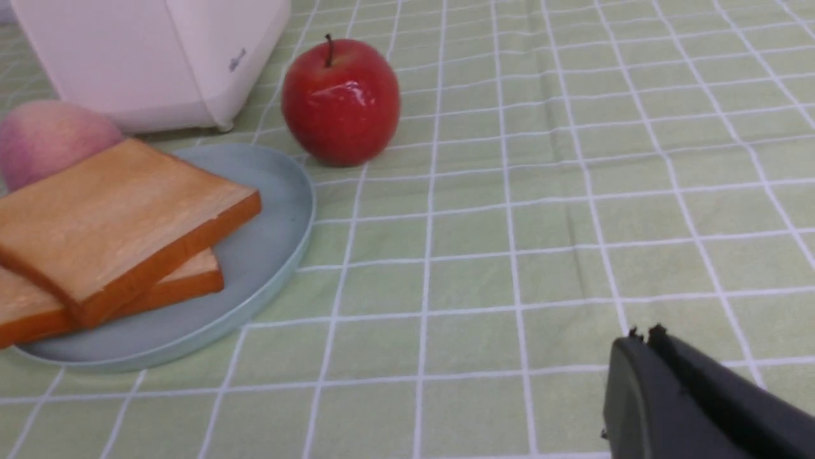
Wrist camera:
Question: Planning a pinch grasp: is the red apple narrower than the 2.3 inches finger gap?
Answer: no

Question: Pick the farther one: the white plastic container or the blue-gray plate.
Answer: the white plastic container

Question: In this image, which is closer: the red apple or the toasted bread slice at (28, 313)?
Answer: the toasted bread slice

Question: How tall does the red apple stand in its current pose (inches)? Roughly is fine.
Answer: 3 inches

